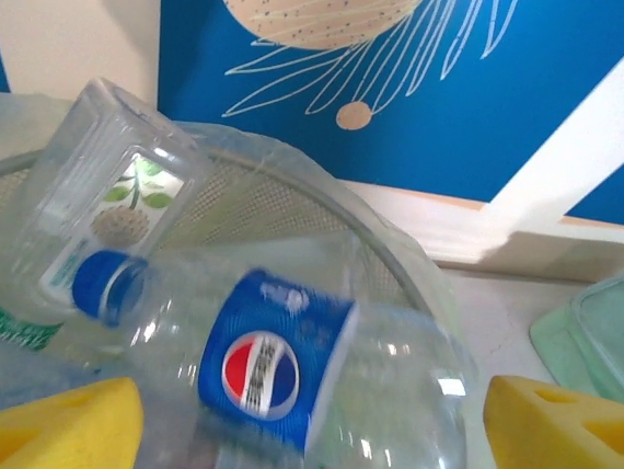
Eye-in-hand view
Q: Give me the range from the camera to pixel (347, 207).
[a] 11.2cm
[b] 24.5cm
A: b
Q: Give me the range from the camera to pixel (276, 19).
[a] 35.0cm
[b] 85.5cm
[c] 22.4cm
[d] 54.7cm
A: a
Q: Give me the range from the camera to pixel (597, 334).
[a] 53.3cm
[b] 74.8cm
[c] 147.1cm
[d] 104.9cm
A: a
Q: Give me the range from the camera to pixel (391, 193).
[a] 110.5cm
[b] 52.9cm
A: b
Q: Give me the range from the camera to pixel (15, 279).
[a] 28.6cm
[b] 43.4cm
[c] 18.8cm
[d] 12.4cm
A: c
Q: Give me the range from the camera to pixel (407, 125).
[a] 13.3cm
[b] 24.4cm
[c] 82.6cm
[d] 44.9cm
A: d
